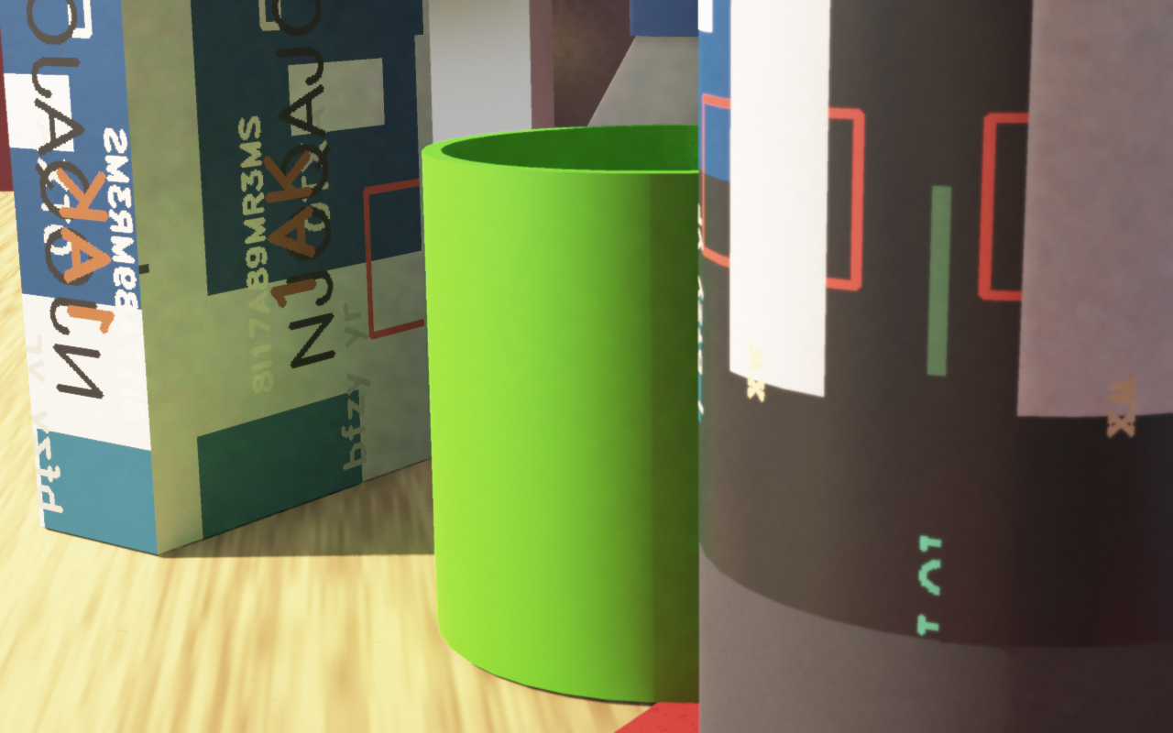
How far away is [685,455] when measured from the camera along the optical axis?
0.28 m

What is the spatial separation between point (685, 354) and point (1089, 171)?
96mm

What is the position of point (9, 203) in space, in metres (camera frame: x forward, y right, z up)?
(0.904, -0.283, 0.080)

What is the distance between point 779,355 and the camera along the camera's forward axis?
0.20 meters

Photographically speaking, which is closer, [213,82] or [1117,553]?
[1117,553]

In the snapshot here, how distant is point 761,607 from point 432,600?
13.0cm

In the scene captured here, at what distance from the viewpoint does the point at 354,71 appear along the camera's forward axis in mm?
391

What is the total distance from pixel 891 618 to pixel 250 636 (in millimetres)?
149

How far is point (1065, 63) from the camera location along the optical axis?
18.4cm

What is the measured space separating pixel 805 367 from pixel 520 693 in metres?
0.11

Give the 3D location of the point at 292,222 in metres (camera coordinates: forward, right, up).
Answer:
(0.381, -0.061, 0.030)

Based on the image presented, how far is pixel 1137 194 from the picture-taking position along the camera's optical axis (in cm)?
18.6

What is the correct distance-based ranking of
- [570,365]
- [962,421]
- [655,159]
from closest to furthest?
[962,421], [570,365], [655,159]

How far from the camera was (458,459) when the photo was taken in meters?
0.30

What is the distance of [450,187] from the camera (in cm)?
28.7

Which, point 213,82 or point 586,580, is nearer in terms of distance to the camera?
point 586,580

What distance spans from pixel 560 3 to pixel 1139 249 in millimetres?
1385

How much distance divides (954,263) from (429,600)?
16.7 centimetres

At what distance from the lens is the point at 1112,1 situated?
18.2 centimetres

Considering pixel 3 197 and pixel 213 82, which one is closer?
pixel 213 82

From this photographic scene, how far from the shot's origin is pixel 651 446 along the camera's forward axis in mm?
276

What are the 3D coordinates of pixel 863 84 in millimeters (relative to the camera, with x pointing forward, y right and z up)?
(191, 29, 29)

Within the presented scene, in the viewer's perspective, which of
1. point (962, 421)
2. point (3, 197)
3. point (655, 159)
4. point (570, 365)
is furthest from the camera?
point (3, 197)
